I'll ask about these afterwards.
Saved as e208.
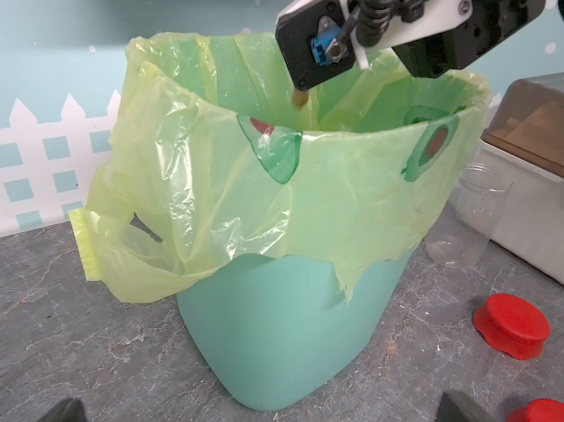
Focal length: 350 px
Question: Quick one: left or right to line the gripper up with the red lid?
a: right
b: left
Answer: a

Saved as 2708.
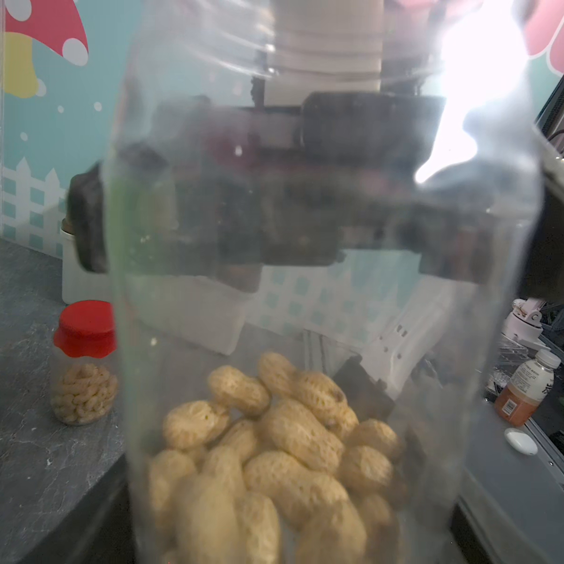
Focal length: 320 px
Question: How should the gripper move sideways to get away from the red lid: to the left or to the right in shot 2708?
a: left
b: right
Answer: b

